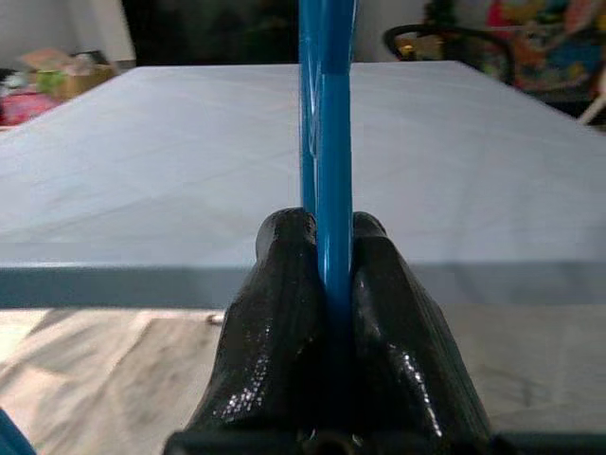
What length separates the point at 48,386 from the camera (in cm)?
103.5

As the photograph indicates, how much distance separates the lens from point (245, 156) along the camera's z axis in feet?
1.358

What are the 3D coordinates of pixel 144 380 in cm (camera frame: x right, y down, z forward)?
(-42.1, 41.8, 103.1)

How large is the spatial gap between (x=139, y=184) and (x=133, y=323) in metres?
0.987

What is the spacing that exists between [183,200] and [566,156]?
37.6cm

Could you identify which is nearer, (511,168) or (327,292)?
(327,292)

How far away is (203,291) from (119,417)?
884 millimetres

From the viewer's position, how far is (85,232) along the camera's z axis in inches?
11.81

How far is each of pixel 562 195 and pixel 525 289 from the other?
0.361 feet

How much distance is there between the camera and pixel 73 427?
3.051ft

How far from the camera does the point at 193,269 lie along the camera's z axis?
0.857ft

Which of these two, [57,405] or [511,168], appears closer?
[511,168]

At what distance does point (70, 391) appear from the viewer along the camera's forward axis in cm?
101.7

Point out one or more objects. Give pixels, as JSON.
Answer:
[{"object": "blue hanger bar", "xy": [327, 181]}]

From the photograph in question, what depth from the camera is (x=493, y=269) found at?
0.831 ft

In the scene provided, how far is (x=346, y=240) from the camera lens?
0.067 meters

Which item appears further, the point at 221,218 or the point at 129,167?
the point at 129,167

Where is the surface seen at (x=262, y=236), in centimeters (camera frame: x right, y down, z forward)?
(-0.8, 0.2, 7.8)
